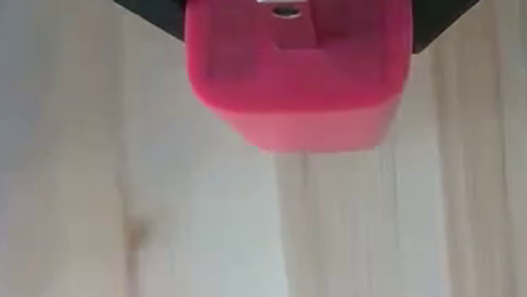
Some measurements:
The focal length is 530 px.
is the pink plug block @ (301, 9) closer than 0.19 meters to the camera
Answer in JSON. {"estimate": true}
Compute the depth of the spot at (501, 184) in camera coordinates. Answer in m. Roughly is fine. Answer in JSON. {"estimate_m": 0.14}
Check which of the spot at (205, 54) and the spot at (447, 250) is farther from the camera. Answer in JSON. {"estimate": "spot at (447, 250)"}
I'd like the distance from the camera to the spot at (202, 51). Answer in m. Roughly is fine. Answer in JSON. {"estimate_m": 0.08}
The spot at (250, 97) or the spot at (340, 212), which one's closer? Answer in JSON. {"estimate": "spot at (250, 97)"}
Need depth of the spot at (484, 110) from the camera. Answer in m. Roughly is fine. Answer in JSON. {"estimate_m": 0.13}
